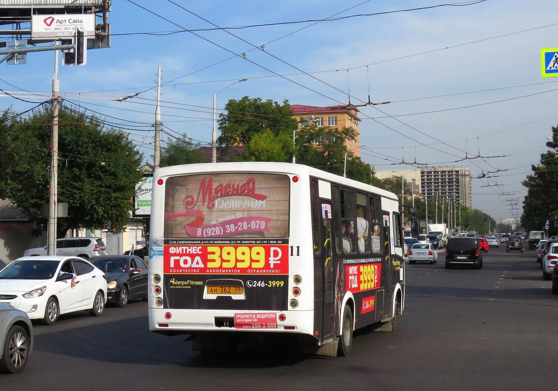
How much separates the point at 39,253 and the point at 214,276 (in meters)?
28.9

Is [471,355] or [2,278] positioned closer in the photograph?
[471,355]

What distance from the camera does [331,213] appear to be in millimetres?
9352

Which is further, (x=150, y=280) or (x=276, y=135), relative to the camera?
(x=276, y=135)

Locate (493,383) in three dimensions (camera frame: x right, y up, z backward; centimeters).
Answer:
(257, -225, -788)

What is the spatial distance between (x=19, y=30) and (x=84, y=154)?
8796 mm

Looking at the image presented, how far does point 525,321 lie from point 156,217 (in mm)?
9228

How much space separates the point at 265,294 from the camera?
8.41 metres

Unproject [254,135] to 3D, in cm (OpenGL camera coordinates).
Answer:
(-243, 596, -6519)

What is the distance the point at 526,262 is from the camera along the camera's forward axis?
154ft

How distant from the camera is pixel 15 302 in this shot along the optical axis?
13.1m

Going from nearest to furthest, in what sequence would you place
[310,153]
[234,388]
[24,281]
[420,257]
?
[234,388] < [24,281] < [420,257] < [310,153]

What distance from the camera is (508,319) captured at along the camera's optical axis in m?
14.8

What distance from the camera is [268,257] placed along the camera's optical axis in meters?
8.47

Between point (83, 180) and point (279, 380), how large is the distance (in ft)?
106

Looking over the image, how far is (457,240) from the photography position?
3859cm

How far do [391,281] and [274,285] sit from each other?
4796mm

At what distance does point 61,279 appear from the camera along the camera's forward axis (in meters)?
14.3

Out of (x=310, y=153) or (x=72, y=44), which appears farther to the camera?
(x=310, y=153)

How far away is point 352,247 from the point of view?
10.3m

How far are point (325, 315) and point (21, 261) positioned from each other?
8.71 meters

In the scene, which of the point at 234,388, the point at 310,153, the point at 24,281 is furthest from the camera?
the point at 310,153

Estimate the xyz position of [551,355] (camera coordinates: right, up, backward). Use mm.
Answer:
(4131, -2430, -9977)
